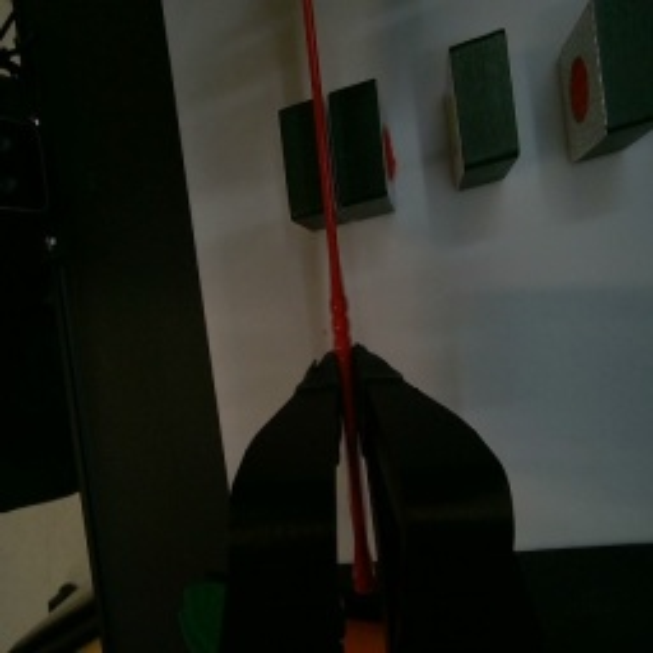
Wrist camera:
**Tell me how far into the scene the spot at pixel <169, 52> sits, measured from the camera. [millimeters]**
Maybe 244mm.

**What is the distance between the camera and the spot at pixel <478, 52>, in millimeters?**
157mm, roughly.

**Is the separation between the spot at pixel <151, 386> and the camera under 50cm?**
Yes.

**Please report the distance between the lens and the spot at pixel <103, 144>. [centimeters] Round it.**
It's roughly 26cm from the lens.

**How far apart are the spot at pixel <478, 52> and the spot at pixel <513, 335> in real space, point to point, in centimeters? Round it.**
10cm or so.

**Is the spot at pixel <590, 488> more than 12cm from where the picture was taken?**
Yes.

